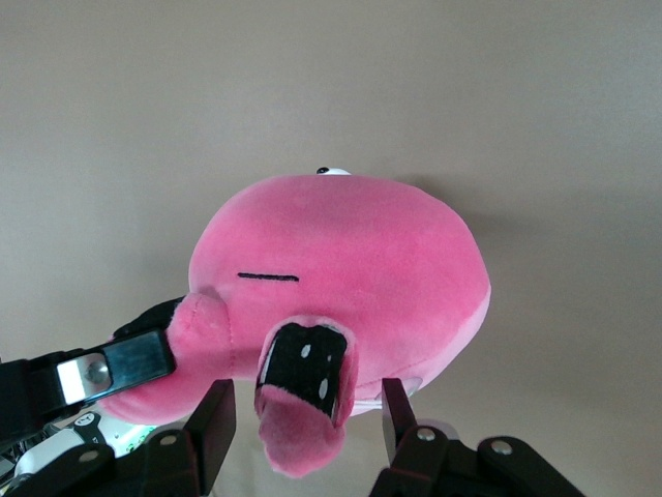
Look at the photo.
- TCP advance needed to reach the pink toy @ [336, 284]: 18 millimeters
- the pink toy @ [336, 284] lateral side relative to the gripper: right
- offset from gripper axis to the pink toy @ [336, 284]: right: 12 millimeters, up: 43 millimeters
